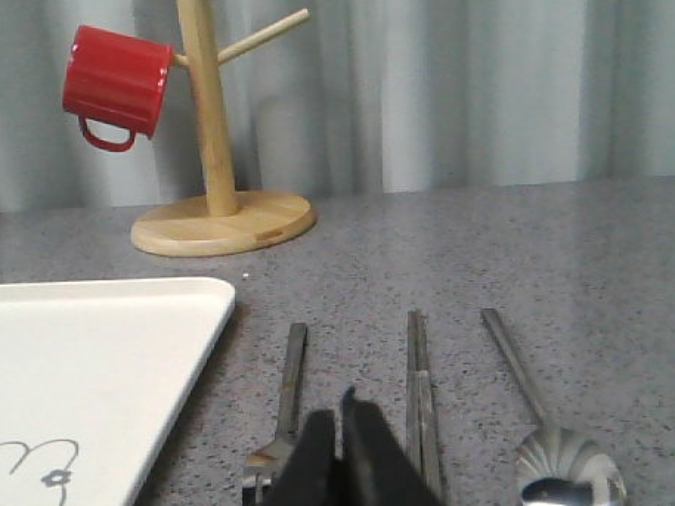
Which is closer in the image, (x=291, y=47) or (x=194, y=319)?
(x=194, y=319)

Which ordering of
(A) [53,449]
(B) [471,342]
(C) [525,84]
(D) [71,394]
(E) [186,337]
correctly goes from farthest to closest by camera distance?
(C) [525,84] > (E) [186,337] > (B) [471,342] > (D) [71,394] > (A) [53,449]

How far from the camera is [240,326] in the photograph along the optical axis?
0.417 metres

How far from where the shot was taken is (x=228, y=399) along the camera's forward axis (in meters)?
0.341

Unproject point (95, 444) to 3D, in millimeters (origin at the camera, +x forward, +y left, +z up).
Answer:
(311, 104, -82)

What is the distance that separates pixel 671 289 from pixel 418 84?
0.989ft

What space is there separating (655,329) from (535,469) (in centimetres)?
15.4

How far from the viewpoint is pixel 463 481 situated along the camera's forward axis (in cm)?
27.4

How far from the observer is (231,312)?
0.417 meters

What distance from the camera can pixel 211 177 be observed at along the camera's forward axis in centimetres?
59.0

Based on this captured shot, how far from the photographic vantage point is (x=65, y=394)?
354mm

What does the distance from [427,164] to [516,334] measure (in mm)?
309

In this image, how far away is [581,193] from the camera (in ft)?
2.060

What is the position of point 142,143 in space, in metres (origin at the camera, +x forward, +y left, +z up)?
(0.677, 0.181, 0.102)

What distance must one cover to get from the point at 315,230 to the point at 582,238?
20.1 cm

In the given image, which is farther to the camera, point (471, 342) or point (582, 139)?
point (582, 139)

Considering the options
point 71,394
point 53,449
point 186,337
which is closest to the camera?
point 53,449

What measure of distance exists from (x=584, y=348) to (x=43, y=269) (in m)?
0.380

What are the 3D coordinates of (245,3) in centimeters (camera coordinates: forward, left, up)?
(63.0, 7.9, 21.5)

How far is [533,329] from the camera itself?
387 mm

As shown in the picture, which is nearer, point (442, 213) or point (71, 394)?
point (71, 394)

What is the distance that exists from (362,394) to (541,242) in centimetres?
23.4

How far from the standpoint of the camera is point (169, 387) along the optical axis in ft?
1.158
